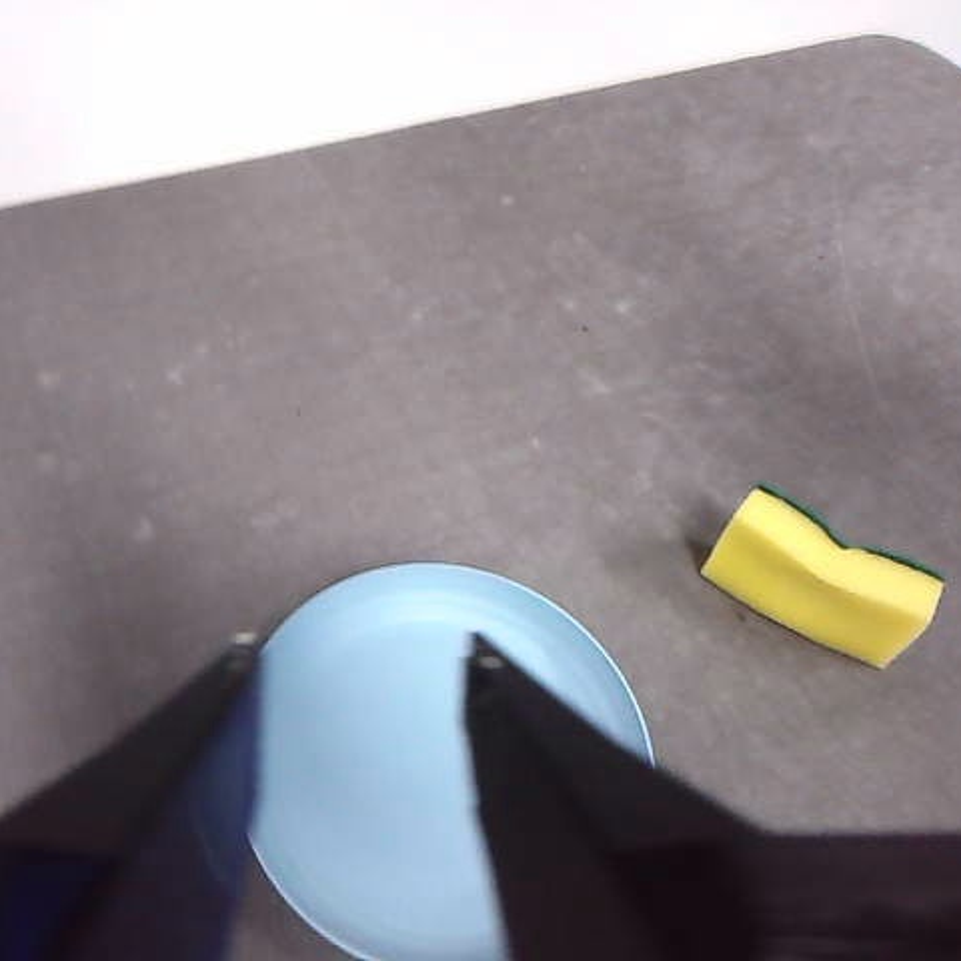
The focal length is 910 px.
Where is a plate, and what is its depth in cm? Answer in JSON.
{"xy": [401, 753], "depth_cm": 45.7}
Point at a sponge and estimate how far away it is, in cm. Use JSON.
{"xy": [823, 583], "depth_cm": 48.0}
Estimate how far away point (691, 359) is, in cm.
66.3
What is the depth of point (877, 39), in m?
1.015
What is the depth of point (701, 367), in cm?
65.9
